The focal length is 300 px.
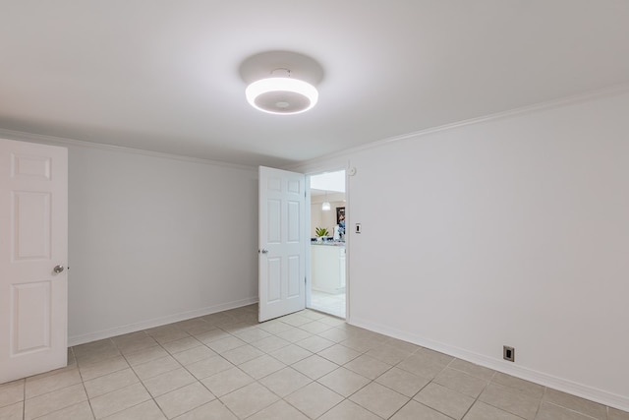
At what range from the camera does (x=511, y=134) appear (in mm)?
2635

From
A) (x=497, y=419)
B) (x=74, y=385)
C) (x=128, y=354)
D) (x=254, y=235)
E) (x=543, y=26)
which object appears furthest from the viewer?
(x=254, y=235)

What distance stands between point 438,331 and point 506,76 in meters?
2.38

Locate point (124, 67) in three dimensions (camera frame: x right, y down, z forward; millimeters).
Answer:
(-1167, -874, 1865)

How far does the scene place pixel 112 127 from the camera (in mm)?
2990

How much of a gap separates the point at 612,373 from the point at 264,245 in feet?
11.5

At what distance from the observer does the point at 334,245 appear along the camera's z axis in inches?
225

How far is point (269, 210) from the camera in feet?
13.9

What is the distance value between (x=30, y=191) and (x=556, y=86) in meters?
4.36

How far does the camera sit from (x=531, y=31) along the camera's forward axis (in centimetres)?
154

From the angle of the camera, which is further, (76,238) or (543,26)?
(76,238)

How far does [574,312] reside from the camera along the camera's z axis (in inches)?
91.3

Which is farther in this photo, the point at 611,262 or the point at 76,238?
the point at 76,238

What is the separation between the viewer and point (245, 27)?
4.93 ft

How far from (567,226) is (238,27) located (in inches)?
106

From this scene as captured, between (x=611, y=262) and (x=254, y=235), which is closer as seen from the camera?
(x=611, y=262)

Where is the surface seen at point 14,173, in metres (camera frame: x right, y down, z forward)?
(-2.63, -0.32, 2.67)

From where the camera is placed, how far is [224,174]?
474 cm

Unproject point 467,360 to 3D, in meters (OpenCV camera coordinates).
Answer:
(1.43, 1.41, 2.85)

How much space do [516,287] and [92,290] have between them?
4.38 meters

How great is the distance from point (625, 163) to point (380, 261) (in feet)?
7.32

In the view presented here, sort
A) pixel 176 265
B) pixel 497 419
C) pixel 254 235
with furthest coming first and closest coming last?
1. pixel 254 235
2. pixel 176 265
3. pixel 497 419

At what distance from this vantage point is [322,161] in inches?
172
